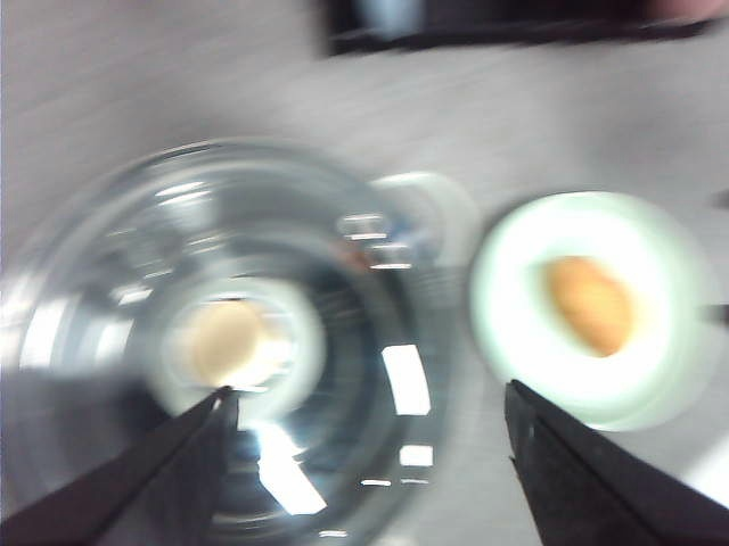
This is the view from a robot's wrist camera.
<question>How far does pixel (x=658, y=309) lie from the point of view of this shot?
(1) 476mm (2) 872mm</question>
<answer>(1) 476mm</answer>
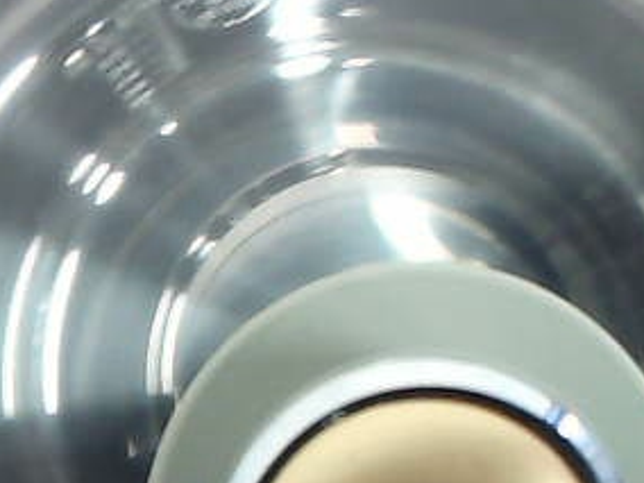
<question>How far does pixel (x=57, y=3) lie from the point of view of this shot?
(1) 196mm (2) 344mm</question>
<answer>(1) 196mm</answer>
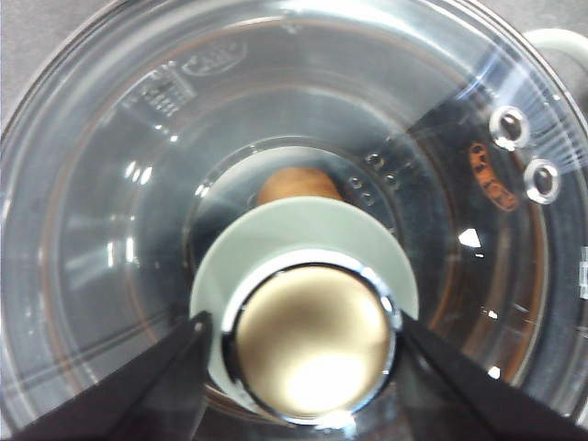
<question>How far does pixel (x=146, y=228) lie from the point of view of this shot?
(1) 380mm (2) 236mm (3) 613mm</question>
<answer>(2) 236mm</answer>
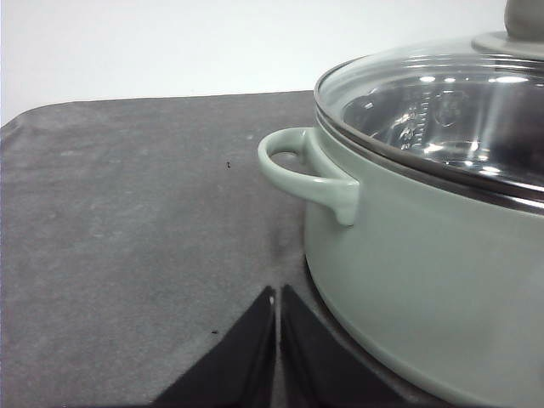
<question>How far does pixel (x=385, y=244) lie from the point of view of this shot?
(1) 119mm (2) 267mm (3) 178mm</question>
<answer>(3) 178mm</answer>
